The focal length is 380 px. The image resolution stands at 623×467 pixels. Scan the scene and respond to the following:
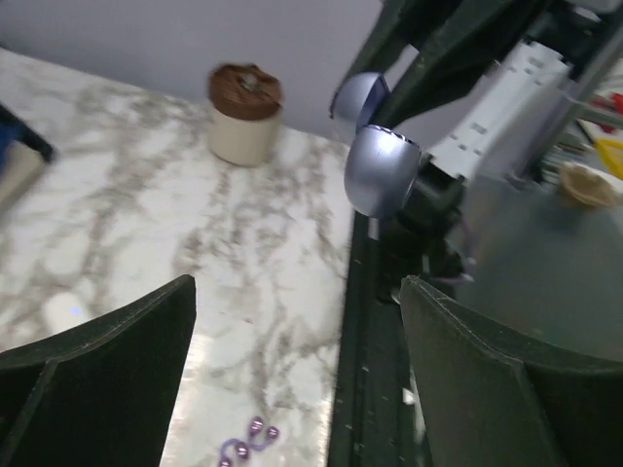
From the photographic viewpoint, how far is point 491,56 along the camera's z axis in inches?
7.43

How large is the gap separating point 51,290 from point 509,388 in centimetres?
47.1

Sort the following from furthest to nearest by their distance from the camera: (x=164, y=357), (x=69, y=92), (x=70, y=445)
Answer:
(x=69, y=92) > (x=164, y=357) > (x=70, y=445)

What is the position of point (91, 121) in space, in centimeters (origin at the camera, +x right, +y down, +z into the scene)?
(-36.0, -19.0, 61.2)

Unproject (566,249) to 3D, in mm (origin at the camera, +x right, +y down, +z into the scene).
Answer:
(441, 20, 661)

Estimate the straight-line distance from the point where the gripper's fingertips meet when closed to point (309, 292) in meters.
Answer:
0.34

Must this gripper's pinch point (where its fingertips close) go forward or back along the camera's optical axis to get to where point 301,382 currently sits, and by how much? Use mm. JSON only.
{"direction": "forward", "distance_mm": 256}

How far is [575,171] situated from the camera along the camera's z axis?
2.470 ft

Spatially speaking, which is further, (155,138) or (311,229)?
(155,138)

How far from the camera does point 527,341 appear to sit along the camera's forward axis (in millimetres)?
85

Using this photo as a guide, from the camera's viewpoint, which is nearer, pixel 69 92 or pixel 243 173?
pixel 243 173

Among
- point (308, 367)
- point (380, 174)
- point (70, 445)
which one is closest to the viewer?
point (70, 445)

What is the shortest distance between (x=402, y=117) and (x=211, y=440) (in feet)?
1.08

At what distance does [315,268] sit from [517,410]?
449 millimetres

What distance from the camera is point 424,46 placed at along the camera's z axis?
0.535 feet

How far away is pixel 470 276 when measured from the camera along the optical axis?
56.1cm

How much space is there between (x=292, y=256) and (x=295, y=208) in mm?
94

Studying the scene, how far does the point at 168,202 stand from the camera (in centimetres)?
53.2

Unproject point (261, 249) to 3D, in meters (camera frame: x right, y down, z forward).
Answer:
(-0.071, 0.015, 0.513)

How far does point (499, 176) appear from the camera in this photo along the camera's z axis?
2.526 feet

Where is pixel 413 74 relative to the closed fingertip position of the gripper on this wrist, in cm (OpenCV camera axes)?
(5.0, -9.0, 1.6)

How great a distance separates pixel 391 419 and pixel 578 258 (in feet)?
1.57

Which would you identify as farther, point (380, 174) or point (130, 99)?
point (130, 99)

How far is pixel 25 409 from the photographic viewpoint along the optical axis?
6.1cm

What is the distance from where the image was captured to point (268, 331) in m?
0.44

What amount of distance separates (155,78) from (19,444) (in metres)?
0.80

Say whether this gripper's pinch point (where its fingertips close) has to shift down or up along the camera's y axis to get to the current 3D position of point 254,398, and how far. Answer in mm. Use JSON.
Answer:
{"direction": "down", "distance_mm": 143}
